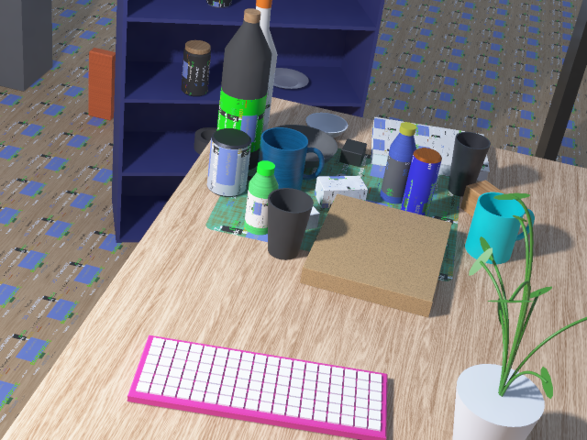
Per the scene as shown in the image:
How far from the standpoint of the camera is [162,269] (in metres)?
1.56

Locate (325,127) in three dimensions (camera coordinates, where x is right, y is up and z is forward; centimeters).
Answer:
(6.8, 19.8, 204.1)

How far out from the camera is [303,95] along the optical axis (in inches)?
115.72

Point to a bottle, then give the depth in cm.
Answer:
[260, 198], 163.7 cm

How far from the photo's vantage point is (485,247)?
1297 mm

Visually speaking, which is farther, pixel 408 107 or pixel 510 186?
pixel 408 107

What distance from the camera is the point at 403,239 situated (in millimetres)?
1664

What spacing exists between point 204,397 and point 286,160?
57.3cm

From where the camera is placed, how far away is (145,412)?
1290 millimetres

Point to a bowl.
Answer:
(327, 123)

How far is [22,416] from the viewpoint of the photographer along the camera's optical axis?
1257mm

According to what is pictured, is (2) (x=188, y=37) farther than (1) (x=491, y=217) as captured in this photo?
Yes

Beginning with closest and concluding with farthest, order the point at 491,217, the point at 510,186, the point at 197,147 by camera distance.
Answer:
the point at 491,217 < the point at 510,186 < the point at 197,147

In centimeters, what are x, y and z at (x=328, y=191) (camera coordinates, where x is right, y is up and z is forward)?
(6.5, 5.4, 175.9)

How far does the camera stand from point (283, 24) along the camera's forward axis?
107.94 inches

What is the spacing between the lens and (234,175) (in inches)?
68.51

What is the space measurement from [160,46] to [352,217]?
148.3cm

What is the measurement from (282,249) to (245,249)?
2.70 inches

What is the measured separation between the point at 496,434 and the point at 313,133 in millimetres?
898
